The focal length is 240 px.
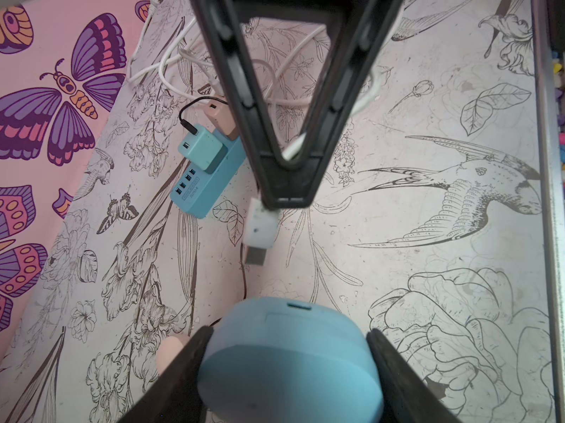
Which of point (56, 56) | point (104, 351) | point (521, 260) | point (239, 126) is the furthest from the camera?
point (56, 56)

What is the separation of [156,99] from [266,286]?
1.371ft

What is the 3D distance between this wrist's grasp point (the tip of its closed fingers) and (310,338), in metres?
0.029

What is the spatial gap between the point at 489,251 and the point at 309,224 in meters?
0.167

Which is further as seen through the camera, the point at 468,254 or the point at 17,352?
the point at 17,352

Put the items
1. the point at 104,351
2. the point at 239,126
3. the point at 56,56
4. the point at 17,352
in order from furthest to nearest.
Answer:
the point at 56,56 → the point at 17,352 → the point at 104,351 → the point at 239,126

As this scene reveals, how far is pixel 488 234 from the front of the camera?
0.205 metres

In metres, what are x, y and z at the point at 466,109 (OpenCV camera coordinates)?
(0.194, -0.100, 0.241)

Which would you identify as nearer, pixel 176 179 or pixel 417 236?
pixel 417 236

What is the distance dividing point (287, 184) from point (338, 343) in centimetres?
4.8

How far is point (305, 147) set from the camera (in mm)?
72

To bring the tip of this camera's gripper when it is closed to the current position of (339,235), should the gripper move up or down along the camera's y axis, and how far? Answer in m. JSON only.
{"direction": "up", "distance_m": 0.024}

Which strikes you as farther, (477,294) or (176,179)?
(176,179)

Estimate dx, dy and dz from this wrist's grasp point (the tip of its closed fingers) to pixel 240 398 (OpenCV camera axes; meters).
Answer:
(-0.015, 0.002, -0.025)

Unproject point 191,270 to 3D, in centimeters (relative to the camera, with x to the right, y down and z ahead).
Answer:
(-12.1, 7.3, 32.2)

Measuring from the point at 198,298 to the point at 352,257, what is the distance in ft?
0.643

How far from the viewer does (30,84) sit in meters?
0.449

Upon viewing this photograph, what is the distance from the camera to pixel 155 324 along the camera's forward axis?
31.9 cm

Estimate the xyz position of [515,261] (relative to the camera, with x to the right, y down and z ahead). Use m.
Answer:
(0.195, 0.039, 0.193)

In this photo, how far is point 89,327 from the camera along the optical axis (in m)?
0.365

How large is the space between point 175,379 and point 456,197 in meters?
0.257

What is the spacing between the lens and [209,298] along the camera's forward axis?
0.980 ft

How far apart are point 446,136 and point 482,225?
9.2cm

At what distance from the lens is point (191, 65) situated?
0.462 metres

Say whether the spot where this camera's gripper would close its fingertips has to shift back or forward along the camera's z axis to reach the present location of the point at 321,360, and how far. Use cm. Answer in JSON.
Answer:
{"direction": "back", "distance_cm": 2.9}

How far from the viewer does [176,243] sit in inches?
13.63

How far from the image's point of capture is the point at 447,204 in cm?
22.4
